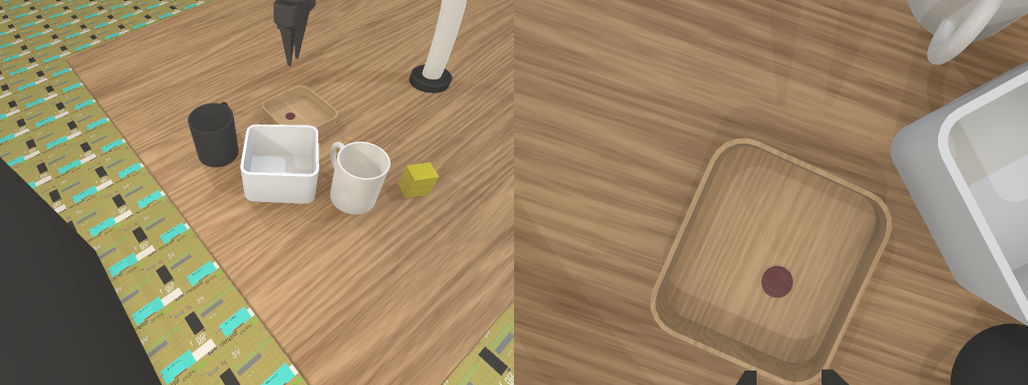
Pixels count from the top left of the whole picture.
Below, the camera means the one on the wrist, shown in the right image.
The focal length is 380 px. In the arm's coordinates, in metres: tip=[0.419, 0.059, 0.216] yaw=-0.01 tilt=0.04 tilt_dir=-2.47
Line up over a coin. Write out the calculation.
Coin: at (776, 281)
Where the gripper would land: (780, 276)
Gap right in the picture ≈ -0.003 m
Gap up in the picture ≈ -0.004 m
Picture right, in the arm's axes = (cos(yaw), sin(yaw)) = (cos(-0.01), sin(-0.01)) = (1.000, -0.010)
Picture up, in the arm's axes = (-sin(yaw), cos(yaw)) = (0.010, 1.000)
Move = gap right × picture right + gap up × picture up = -0.003 × (1.000, -0.010) + (-0.004) × (0.010, 1.000) = (-0.003, -0.004) m
Goal = tip + move = (0.419, 0.059) + (-0.003, -0.004) = (0.416, 0.055) m
Length of the move = √((-0.003)² + (-0.004)²) = 0.005 m
Lined up before the move (within 0.02 m)? 0.005 < 0.02, so yes
